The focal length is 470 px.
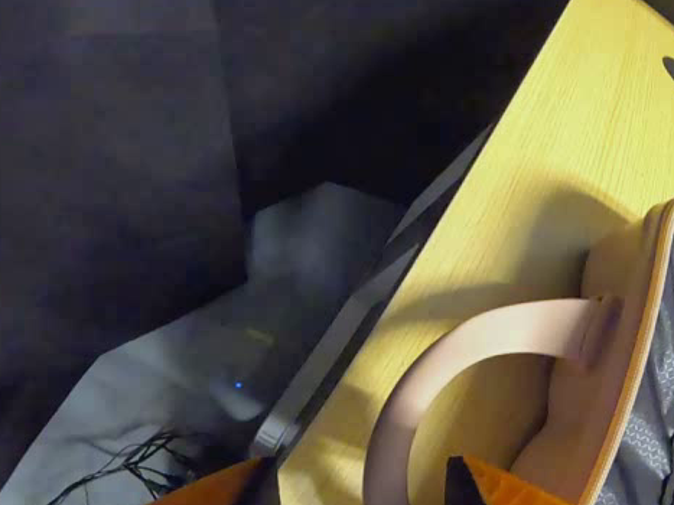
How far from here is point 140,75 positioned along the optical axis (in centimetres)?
29.1

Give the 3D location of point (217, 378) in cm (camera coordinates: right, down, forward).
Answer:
(-22.3, 26.0, 81.2)

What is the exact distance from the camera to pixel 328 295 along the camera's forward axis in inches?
34.91

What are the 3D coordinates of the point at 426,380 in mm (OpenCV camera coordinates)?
(30, 49, 151)

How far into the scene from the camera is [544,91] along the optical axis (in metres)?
0.27

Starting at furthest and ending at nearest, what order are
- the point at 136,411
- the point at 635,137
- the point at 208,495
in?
the point at 136,411, the point at 635,137, the point at 208,495

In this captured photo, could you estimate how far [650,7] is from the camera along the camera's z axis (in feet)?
1.18

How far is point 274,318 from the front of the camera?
2.819ft

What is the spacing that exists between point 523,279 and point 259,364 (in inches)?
27.25

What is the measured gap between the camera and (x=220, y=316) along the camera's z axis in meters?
0.84

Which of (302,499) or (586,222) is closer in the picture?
(302,499)

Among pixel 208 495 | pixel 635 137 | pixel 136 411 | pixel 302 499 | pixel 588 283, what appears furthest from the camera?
pixel 136 411

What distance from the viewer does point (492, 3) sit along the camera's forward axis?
456 millimetres

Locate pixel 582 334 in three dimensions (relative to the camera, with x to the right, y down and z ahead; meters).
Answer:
(0.098, 0.037, 0.167)

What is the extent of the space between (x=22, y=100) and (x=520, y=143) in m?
0.31

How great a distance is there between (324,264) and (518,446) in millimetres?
725

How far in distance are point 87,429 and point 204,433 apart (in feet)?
0.78

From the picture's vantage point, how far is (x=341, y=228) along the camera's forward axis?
3.038 ft

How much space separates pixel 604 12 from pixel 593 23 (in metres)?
0.04

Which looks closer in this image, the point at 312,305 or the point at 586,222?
the point at 586,222

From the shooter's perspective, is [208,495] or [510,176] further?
[510,176]

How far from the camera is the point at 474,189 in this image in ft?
0.74

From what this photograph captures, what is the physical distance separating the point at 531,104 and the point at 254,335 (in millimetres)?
704
